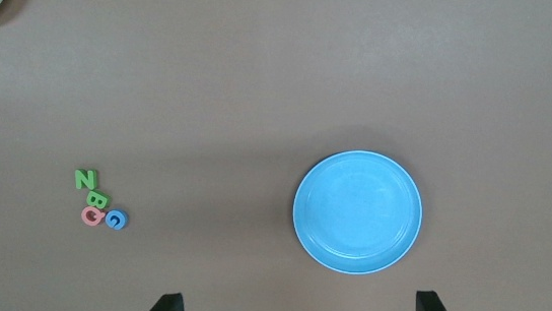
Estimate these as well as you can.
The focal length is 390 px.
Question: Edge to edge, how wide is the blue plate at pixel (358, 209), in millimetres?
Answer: 197

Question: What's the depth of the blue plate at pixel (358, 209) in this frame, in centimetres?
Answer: 62.1

